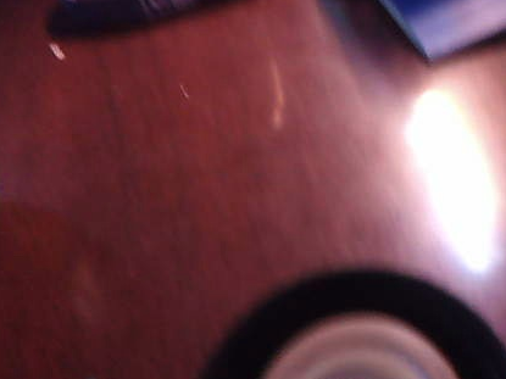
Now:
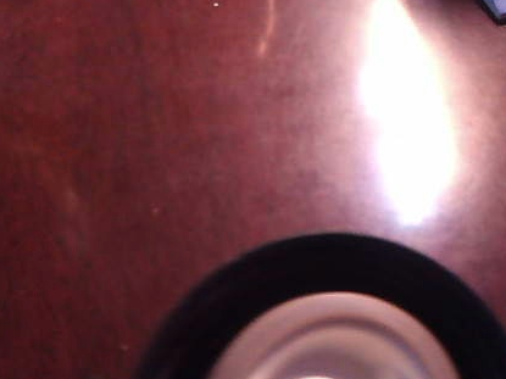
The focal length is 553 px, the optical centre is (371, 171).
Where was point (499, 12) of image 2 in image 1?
[430, 55]
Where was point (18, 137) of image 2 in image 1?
[28, 230]
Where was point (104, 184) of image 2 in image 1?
[96, 258]
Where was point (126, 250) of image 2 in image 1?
[114, 310]
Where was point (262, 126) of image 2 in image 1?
[225, 189]
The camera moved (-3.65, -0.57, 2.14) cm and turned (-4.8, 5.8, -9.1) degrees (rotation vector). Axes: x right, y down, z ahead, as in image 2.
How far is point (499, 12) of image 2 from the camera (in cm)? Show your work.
In image 1: (430, 55)
Lens distortion: small
Without the rotation = (430, 55) rotated by (4.8, -5.8, 9.1) degrees = (396, 13)
Disparity in x = 396 - 499 = -103 px
Pixels from centre = 396 - 371 = 25 px
Depth = (focal length * move right - pixels from centre * move ahead) / disparity = (553 * (-3.65) - 25 * 2.14) / (-103) = (-2018.45 - 53.5) / (-103) = -2071.95 / (-103) = 20.1 cm
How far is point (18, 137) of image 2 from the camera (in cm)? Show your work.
In image 1: (28, 230)
Lens distortion: small
Without the rotation = (28, 230) rotated by (4.8, -5.8, 9.1) degrees = (-56, 123)
Disparity in x = -56 - 18 = -74 px
Pixels from centre = -56 - 371 = -427 px
Depth = (focal length * move right - pixels from centre * move ahead) / disparity = (553 * (-3.65) - (-427) * 2.14) / (-74) = (-2018.45 - (-913.78)) / (-74) = -1104.67 / (-74) = 14.9 cm
